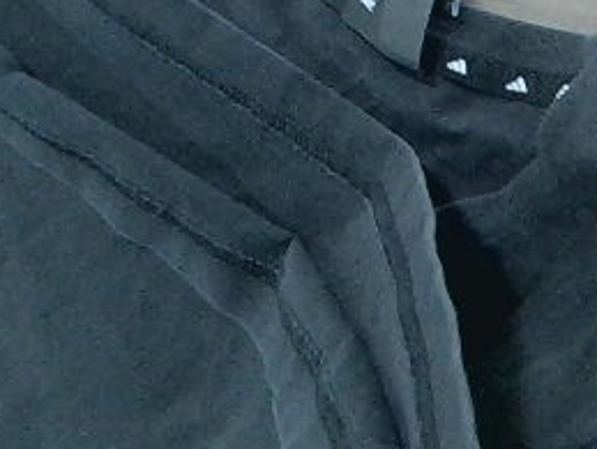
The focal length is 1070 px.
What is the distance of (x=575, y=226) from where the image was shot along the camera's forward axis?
0.30 metres

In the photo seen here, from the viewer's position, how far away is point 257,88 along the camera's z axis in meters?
0.34

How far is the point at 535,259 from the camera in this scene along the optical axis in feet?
1.00

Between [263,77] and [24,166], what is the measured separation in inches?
3.82

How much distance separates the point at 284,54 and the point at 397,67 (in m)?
0.04

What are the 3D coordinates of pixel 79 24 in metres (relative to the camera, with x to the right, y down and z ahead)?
(-0.073, -0.068, 0.370)

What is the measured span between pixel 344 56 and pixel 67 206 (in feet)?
0.36

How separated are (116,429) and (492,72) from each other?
17.6 centimetres

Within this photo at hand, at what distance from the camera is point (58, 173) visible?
373 mm

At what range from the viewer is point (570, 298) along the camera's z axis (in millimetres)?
295

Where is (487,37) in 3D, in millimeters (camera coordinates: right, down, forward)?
(57, -57, 318)

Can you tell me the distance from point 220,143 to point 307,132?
31mm

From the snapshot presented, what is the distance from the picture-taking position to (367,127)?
32.9 centimetres

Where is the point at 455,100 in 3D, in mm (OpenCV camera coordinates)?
(48, -38, 324)

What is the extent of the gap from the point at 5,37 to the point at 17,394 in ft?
0.41

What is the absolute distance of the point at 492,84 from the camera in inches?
12.50

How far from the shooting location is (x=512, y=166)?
1.039ft

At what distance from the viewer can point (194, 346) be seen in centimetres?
36.0
